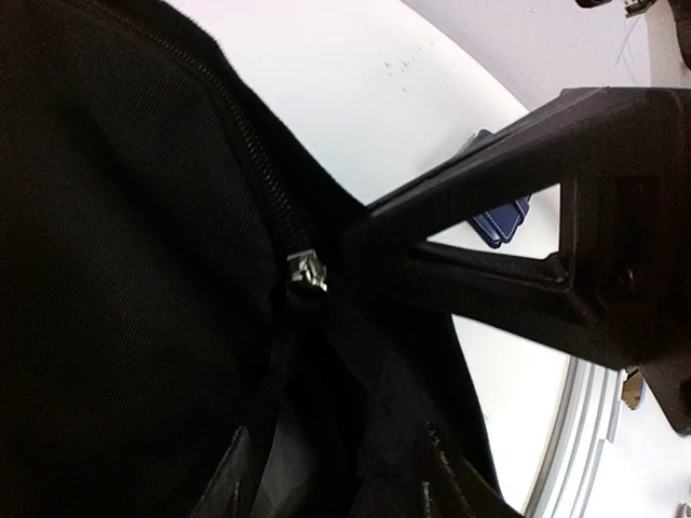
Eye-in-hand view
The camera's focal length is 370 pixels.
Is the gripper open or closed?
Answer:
It looks closed.
Depth estimate for point 496,35, please.
Answer:
39.4 centimetres
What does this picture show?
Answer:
A black gripper is at the zipper of a black fabric item on a white surface, with a dark blue object lying behind it.
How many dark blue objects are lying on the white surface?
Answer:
There is one dark blue object on the white surface.
Which is at less depth: the silver zipper slider seen at 305,271 or the blue pouch seen at 499,221?
Answer:
the silver zipper slider
